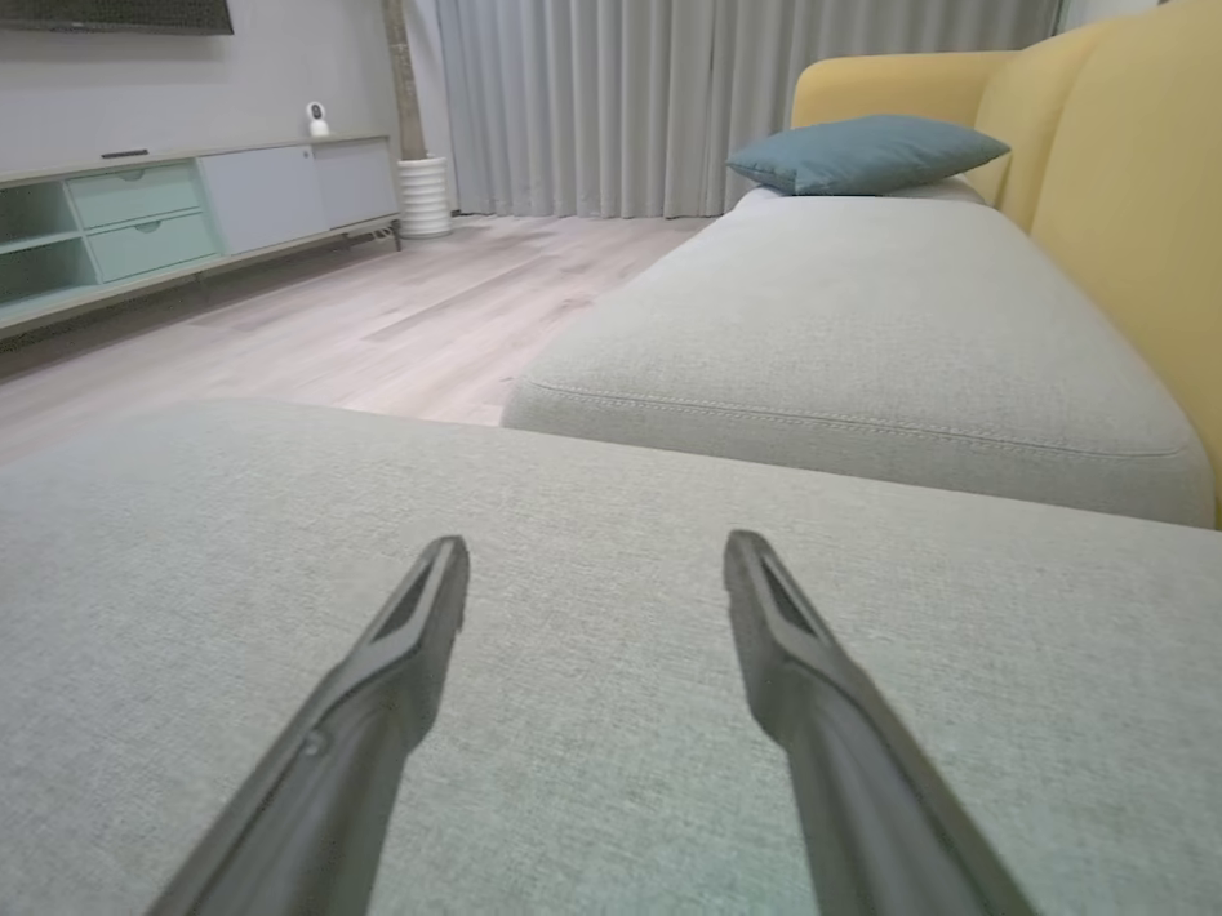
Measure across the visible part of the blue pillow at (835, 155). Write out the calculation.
Real size: about 62.8 cm
Edge pixels: (729, 159), (1006, 151)
Apparent size = sqrt((1006 - 729)^2 + (159 - 151)^2) = 277 px
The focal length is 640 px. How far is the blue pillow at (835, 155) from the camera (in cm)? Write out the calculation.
Depth = focal length * real size / apparent size = 640 * 62.8 / 277 = 145.1 cm
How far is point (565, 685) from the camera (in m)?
0.199
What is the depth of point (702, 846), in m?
0.153
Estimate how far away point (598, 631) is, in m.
0.220
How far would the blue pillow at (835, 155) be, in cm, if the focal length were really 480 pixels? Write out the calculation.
Depth = focal length * real size / apparent size = 480 * 62.8 / 277 = 108.8 cm
